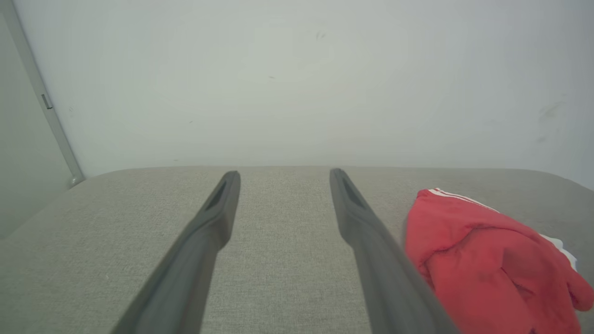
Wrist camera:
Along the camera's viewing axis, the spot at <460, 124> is 648 millimetres out.
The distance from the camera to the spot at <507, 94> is 620 millimetres.
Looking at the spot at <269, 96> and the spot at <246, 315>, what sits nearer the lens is the spot at <246, 315>.
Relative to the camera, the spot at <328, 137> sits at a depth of 635 millimetres.
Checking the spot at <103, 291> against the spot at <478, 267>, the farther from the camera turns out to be the spot at <103, 291>.
